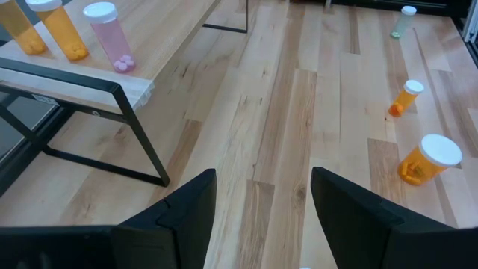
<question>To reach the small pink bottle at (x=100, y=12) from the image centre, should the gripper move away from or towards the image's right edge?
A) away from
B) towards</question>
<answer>A</answer>
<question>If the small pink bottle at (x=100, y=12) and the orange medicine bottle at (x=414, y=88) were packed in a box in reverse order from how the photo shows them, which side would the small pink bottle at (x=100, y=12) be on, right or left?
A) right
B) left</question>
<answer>A</answer>
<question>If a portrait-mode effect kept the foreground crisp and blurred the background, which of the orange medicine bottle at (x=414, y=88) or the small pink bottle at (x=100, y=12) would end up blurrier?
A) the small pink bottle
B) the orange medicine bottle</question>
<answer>B</answer>
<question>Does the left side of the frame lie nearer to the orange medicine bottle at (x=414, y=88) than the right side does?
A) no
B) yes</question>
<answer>A</answer>
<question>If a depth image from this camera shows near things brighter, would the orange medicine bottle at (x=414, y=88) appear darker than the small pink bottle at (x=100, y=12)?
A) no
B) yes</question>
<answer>B</answer>
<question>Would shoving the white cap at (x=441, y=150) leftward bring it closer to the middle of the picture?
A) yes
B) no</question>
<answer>A</answer>
